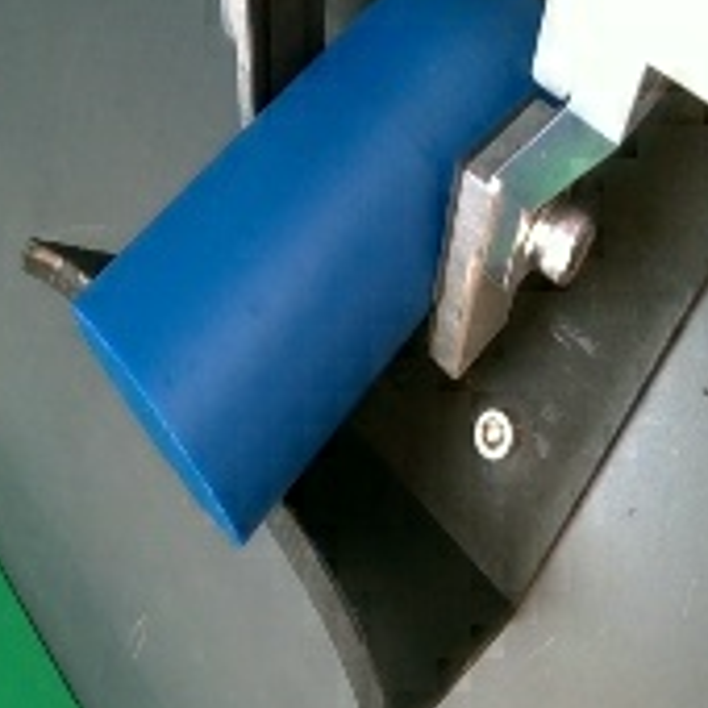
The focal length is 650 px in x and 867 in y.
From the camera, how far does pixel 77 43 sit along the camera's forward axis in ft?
0.86

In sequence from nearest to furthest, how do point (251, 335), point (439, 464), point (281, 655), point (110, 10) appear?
point (251, 335)
point (439, 464)
point (281, 655)
point (110, 10)

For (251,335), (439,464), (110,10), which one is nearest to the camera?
(251,335)

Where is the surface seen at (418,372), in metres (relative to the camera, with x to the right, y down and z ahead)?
(0.017, 0.004, 0.178)

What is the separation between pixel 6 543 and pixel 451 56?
0.25 metres

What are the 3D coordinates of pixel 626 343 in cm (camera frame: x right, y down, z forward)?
(6.3, -0.2, 15.3)

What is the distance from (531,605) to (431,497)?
1.28 inches

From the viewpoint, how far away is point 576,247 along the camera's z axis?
11.2 centimetres

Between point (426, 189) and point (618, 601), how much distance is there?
0.301ft

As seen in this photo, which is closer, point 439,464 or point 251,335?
point 251,335

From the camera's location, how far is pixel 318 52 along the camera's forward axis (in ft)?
0.52

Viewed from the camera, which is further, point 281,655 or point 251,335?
point 281,655

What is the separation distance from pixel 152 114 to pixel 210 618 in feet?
0.46

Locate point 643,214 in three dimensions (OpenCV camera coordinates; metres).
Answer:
(0.066, -0.024, 0.151)

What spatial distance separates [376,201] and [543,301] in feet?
0.20

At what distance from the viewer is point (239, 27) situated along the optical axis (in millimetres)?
146

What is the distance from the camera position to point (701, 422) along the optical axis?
0.496ft

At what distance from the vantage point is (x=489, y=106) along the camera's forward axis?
5.44 inches

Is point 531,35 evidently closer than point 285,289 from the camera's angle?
No

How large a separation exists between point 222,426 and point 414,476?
3.19 inches

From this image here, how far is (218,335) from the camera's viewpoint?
110 millimetres

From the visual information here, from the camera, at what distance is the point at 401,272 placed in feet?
0.40

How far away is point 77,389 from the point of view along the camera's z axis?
10.20 inches
